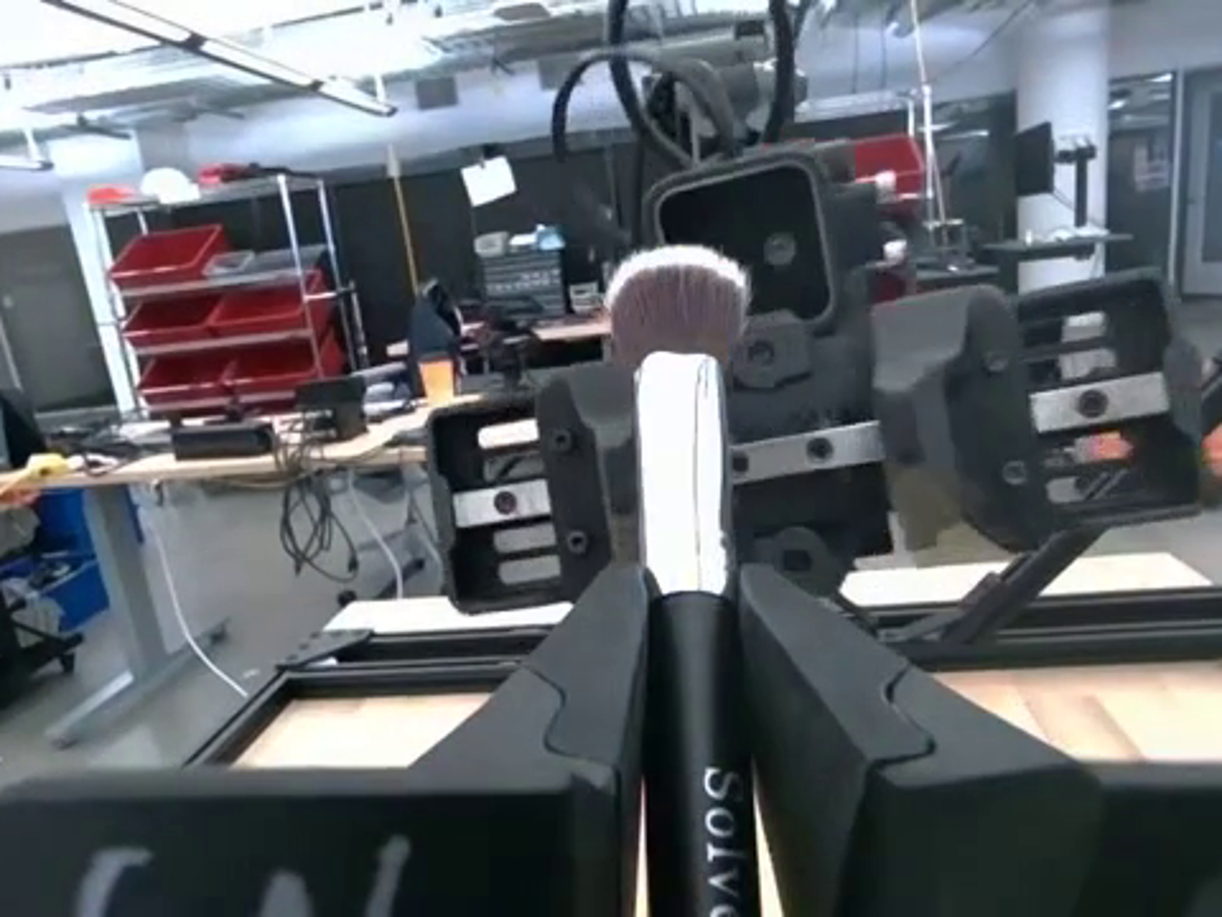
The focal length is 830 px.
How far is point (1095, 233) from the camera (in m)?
3.46
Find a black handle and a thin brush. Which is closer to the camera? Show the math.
Black handle: at (698, 747), depth: about 9.2 cm
Thin brush: at (681, 291), depth: about 12.2 cm
Comparison: 9.2 < 12.2
Answer: black handle
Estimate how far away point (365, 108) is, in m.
4.68
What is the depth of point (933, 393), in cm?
17.3
